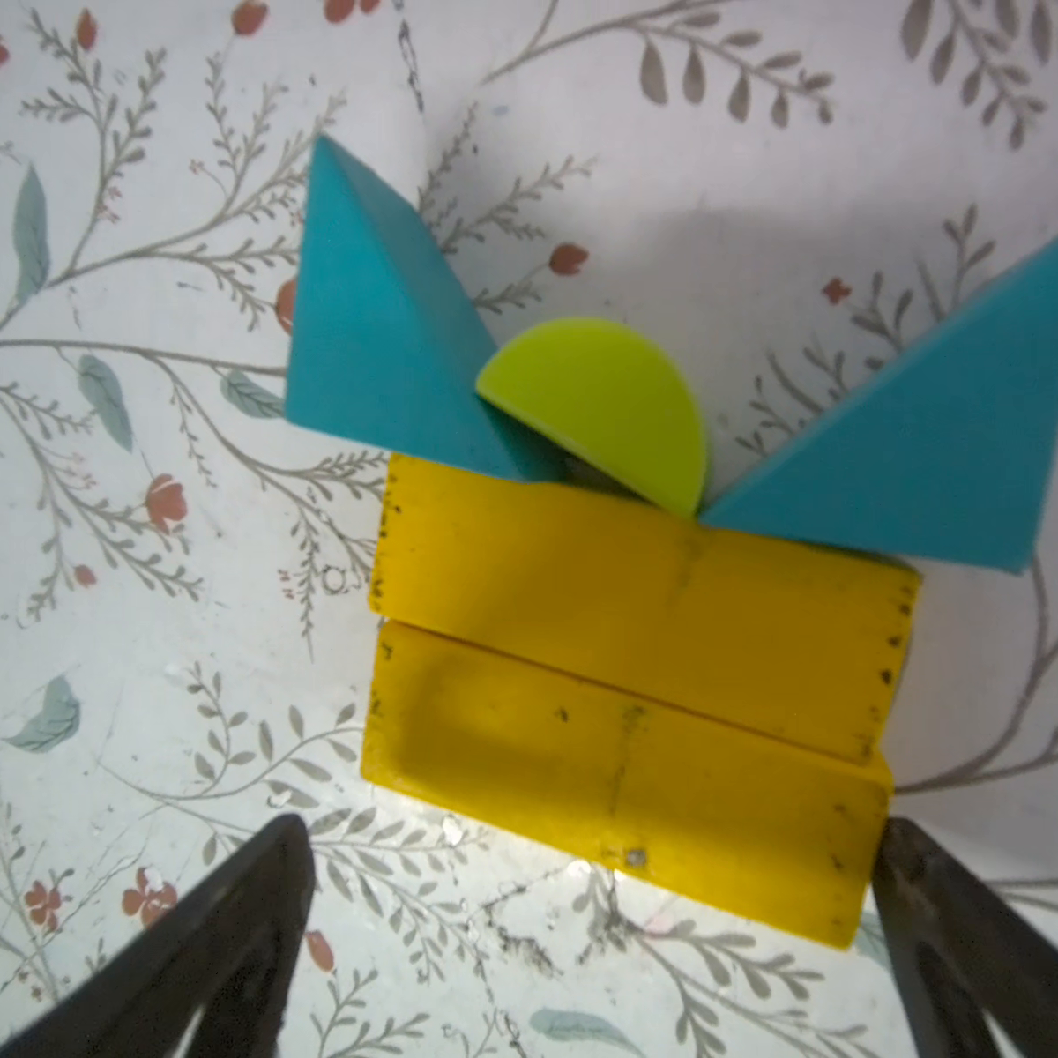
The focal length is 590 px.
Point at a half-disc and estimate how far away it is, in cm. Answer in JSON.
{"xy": [607, 413], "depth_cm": 8.3}
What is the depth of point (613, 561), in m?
0.099
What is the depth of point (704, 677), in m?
0.097
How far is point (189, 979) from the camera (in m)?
0.069
